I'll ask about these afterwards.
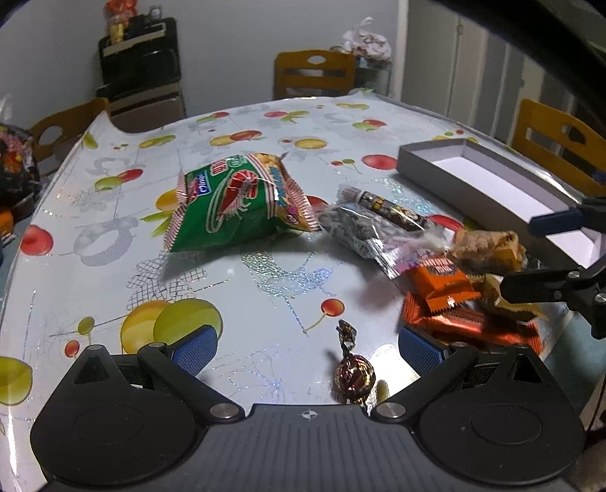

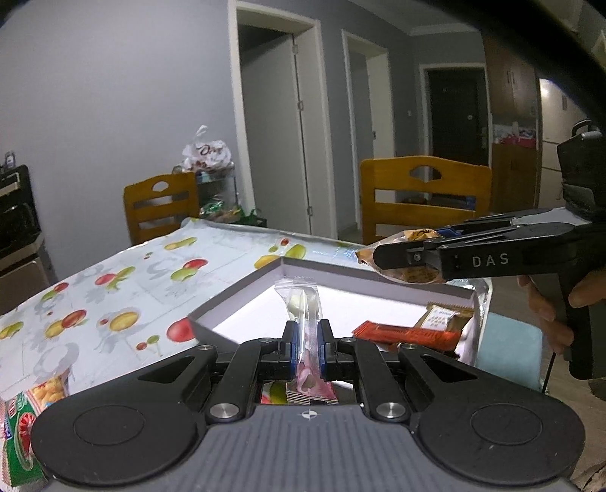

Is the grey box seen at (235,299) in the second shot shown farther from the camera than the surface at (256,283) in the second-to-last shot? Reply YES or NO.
YES

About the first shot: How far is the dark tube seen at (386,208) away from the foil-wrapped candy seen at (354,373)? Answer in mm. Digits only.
184

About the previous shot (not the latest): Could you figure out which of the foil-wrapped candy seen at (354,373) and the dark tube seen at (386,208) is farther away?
dark tube

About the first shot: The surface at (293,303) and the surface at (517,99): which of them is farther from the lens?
surface at (517,99)

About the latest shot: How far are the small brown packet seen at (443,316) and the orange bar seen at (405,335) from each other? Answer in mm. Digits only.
48

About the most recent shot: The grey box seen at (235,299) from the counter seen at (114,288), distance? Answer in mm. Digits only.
319

